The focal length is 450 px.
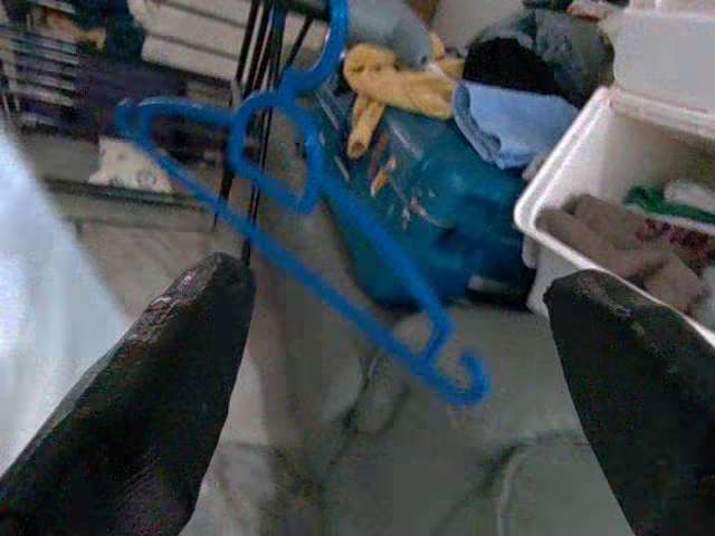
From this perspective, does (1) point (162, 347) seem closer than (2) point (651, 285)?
Yes

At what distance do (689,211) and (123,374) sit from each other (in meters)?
0.739

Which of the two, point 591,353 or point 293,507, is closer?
point 591,353

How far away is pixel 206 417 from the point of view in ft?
0.246

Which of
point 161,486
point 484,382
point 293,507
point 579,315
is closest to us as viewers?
point 161,486

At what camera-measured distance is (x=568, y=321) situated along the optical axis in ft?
0.303

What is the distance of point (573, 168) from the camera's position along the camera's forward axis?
0.580m

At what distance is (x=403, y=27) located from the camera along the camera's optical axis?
0.810 metres

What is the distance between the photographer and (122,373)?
0.198 ft

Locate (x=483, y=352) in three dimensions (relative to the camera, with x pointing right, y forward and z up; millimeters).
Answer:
(140, 506, -101)

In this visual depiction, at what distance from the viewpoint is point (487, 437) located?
1.437 ft

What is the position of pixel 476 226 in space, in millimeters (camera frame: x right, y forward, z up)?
(163, 624, 50)

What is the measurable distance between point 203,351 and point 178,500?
23 mm

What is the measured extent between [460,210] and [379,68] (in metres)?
0.364

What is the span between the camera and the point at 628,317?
0.073m

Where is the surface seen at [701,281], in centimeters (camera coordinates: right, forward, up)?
(36.7, 48.2, -2.1)

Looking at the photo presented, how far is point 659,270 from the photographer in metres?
0.506

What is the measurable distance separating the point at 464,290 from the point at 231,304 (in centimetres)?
64.2

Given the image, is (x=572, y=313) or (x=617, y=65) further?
(x=617, y=65)

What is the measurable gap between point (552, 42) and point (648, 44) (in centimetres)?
43.4

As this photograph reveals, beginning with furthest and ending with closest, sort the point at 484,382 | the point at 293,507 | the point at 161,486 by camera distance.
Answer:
the point at 293,507
the point at 484,382
the point at 161,486

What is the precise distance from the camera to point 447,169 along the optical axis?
0.599 meters
